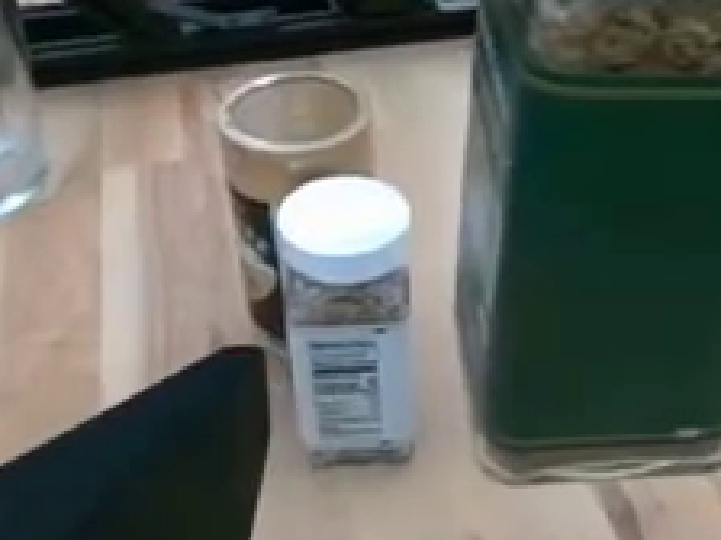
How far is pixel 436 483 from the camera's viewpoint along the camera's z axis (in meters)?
0.403

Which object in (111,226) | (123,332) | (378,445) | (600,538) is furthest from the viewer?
(111,226)

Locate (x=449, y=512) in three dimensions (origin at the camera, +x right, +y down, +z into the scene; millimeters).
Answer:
(34, 90, 392)

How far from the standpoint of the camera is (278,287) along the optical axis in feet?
1.410

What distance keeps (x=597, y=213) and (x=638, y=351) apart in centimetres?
2.5

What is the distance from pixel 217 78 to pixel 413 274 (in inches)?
8.83

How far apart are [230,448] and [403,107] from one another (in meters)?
0.530

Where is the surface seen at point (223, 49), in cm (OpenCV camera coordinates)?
(-8.1, -13.6, 65.5)

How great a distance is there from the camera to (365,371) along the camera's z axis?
0.377 m

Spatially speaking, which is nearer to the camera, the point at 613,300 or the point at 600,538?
the point at 613,300

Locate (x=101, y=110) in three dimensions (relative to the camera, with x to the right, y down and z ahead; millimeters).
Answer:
(-147, -93, 628)

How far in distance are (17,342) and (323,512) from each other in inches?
6.66

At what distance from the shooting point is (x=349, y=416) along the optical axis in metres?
0.392

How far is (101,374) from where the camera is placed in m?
0.462

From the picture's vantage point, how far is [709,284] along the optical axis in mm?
130

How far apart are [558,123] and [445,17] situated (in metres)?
0.573

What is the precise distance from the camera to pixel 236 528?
102mm

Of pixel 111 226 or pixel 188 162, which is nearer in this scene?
pixel 111 226

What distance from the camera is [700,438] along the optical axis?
0.490 ft

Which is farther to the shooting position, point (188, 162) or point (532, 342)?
point (188, 162)

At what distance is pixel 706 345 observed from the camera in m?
0.137

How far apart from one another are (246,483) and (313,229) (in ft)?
0.826

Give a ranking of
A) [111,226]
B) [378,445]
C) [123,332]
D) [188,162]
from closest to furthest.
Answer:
1. [378,445]
2. [123,332]
3. [111,226]
4. [188,162]
